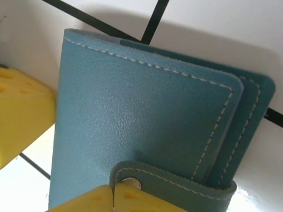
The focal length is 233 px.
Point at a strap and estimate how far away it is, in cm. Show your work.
Position in the image: (178, 189)
Endpoints: (121, 162), (227, 207)
Span in the image = √((227 - 121)² + (207 - 162)²) = 115 px
Real span ≈ 4.3 cm
Depth = focal length × real span / span in the image = 233 × 4.3 / 115 = 8.7 cm
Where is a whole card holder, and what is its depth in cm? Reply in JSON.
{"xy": [144, 110], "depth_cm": 8.7}
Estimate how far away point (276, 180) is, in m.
0.09
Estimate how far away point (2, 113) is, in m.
0.09
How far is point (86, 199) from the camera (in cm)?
7.7
